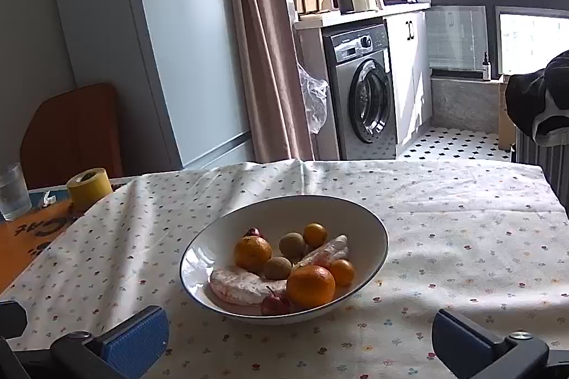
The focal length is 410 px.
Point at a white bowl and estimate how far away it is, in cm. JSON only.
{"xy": [364, 215], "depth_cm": 43.3}
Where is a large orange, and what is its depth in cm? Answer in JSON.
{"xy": [310, 286], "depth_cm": 34.2}
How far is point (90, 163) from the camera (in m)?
1.160
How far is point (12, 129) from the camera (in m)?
1.172
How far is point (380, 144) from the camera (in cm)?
216.8
